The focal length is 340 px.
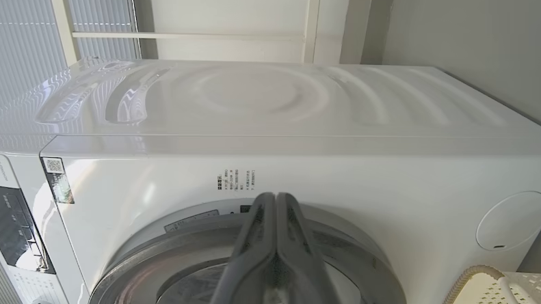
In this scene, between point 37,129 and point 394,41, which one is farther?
point 394,41

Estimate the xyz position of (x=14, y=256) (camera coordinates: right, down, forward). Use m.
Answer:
(-0.334, 0.138, 0.425)

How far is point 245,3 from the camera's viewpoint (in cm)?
108.8

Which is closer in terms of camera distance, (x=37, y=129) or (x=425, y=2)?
(x=37, y=129)

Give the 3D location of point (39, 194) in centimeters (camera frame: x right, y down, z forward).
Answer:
(-26.9, 5.0, 38.0)

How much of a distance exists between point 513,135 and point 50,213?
602mm

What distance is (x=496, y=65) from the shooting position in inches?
23.64

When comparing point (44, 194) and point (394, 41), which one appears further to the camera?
point (394, 41)

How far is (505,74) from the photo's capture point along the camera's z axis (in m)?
0.578

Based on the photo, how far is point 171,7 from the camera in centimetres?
108.0

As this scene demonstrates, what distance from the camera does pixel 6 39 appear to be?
1.070 m

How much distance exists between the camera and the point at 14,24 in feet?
3.446

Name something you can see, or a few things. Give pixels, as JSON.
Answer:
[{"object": "machine", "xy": [273, 101]}]

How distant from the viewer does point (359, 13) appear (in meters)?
1.060

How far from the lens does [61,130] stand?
1.311 feet

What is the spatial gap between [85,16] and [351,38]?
879mm

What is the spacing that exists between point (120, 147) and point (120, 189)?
0.172 feet

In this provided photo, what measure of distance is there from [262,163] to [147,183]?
0.137m
